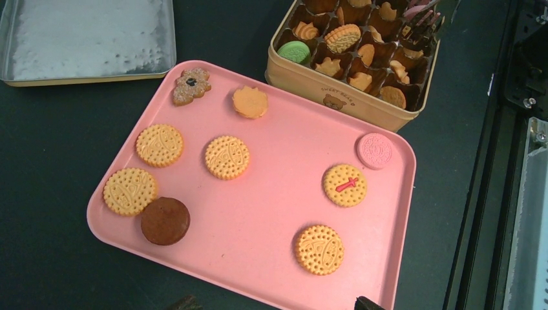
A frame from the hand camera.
Question: The arm must reach the pink cookie at 373,144, starting from the flower-shaped cookie at 192,84; which direction across the image is that, left or right?
Answer: Right

Question: For a vector drawn from the orange cookie at 318,245 to the dark brown cookie at 164,216 in image coordinates, does its horizontal component point right or left?
Answer: Left

Question: Which direction, right or left, would a camera pan that heads away from the dark brown cookie at 164,216?
Answer: Right

Question: Poking the pink cookie at 373,144 so it drifts toward the flower-shaped cookie at 192,84: right or left side, as the camera sees it?
Answer: Right

